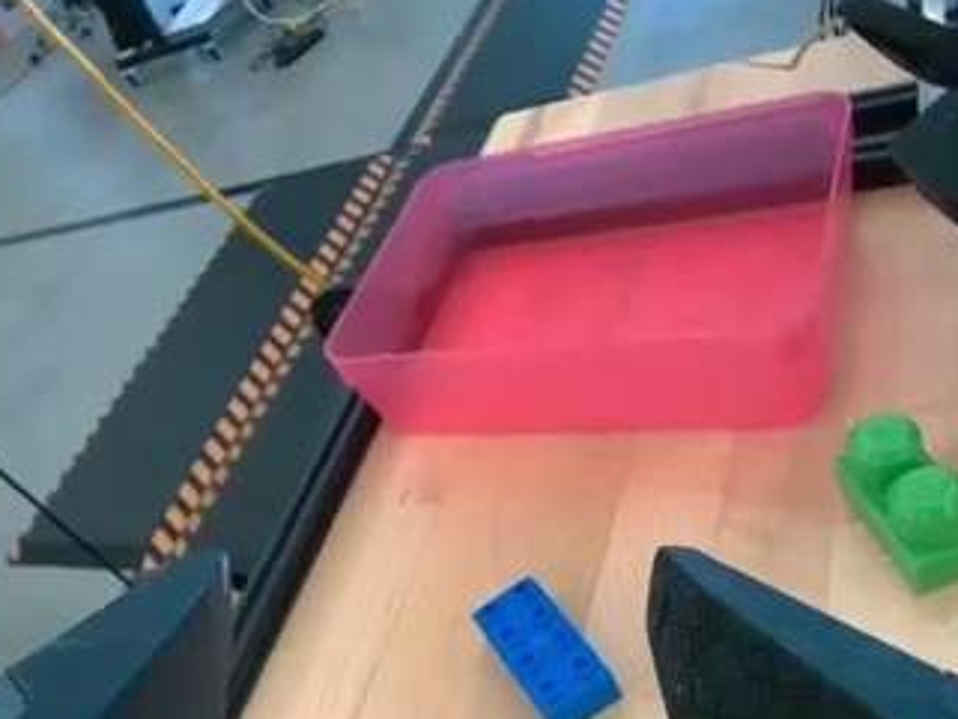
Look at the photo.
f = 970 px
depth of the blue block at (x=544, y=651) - 39 cm.
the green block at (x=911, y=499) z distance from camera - 35 cm.
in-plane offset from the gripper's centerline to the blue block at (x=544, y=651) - 7 cm right, then 16 cm down.
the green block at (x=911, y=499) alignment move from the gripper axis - 19 cm right, then 8 cm down.
